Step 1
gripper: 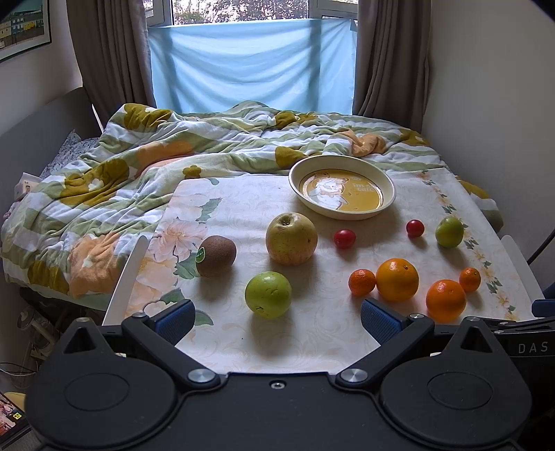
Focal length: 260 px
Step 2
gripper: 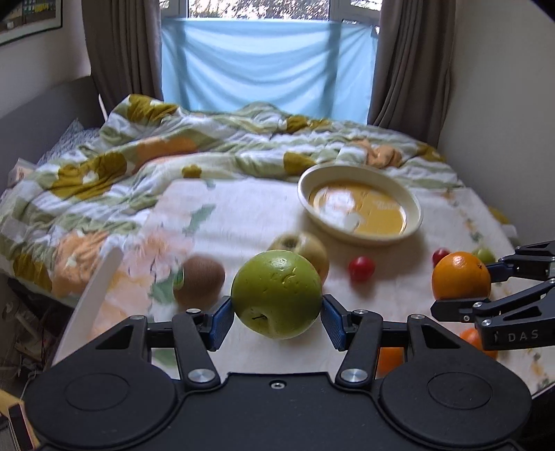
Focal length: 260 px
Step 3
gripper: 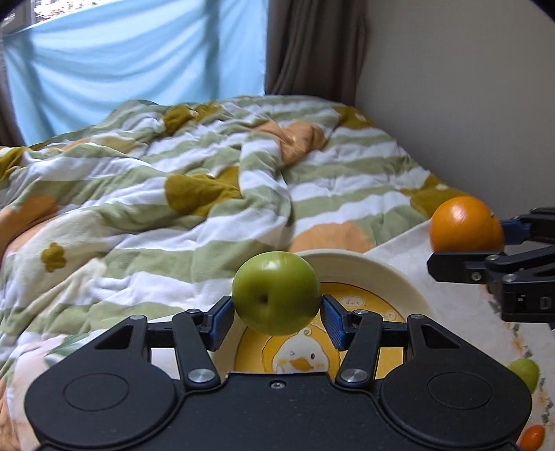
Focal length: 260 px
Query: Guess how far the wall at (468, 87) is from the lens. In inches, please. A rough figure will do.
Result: 21 in
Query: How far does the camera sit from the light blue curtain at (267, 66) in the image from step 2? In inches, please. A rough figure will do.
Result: 49 in
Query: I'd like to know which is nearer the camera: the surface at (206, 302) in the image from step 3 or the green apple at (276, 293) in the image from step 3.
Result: the green apple at (276, 293) in the image from step 3
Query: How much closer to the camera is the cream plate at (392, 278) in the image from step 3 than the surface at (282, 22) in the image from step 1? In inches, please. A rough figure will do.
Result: 35 in
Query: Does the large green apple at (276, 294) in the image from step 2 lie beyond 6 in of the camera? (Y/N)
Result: N
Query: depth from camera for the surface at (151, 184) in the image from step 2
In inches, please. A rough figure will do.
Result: 28 in
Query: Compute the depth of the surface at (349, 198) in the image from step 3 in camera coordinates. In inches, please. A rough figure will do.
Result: 23 in
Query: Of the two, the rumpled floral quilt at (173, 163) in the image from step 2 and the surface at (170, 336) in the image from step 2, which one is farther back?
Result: the rumpled floral quilt at (173, 163) in the image from step 2
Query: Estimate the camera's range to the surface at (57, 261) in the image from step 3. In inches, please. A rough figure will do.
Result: 15 in
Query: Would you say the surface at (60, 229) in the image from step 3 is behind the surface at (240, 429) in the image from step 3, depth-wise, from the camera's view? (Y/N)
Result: Y
